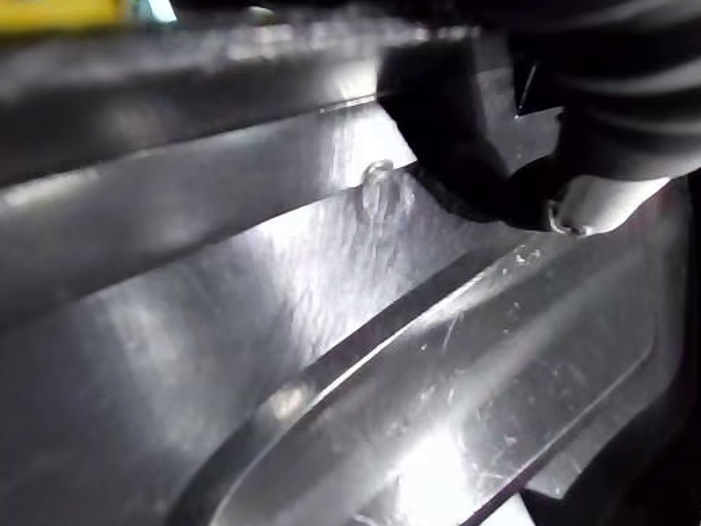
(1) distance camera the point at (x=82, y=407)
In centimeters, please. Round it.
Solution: 6 centimeters, roughly.
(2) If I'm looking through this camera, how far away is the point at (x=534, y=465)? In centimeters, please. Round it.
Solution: The depth is 12 centimeters.
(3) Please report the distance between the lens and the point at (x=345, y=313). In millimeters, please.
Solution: I'd estimate 82 millimeters.
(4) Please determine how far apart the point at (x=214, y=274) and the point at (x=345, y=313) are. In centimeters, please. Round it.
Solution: Looks like 3 centimeters.
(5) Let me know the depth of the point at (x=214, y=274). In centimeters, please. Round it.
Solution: It's roughly 7 centimeters from the lens.
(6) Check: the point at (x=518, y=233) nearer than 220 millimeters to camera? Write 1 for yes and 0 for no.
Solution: 1
